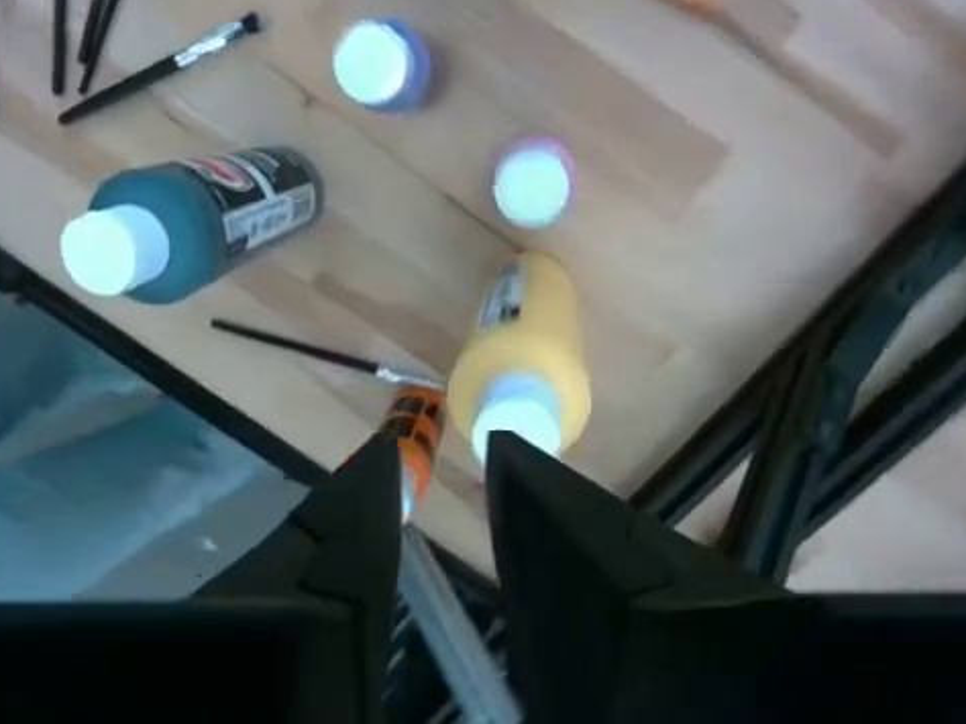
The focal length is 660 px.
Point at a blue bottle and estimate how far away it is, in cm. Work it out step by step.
Pixel: (182, 217)
Edge pixels: (181, 162), (203, 287)
Size in the image = sqrt((203 - 181)**2 + (287 - 162)**2) = 127 px
Real size ~ 4.6 cm
Distance = focal length * real size / size in the image = 660 * 4.6 / 127 = 23.9 cm
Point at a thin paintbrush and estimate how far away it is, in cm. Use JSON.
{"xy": [245, 27], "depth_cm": 32.8}
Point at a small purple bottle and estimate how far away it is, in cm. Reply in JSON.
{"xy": [382, 52], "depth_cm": 23.2}
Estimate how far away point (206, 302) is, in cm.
39.3
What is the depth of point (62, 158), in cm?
37.9
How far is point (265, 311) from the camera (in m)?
0.387
